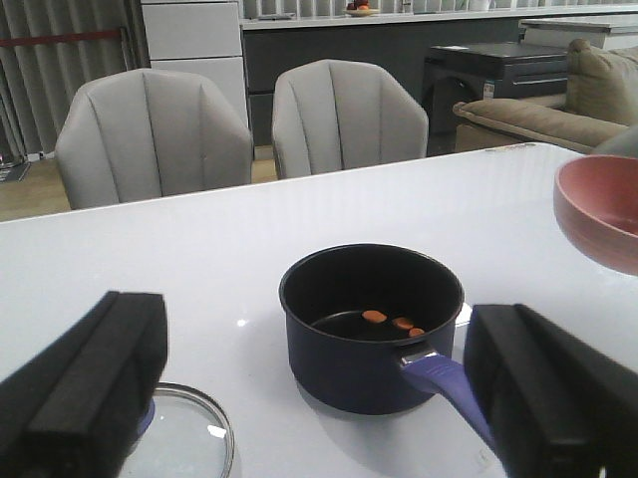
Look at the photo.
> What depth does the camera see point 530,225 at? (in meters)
The camera is 0.760 meters from point 530,225.
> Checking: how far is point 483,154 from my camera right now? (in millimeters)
1083 millimeters from the camera.
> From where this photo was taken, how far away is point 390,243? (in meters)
0.718 meters, roughly.
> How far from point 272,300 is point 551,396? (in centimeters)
Around 52.6 centimeters, point to point.
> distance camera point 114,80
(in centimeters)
129.9 centimeters.
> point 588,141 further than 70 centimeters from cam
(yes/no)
Yes.
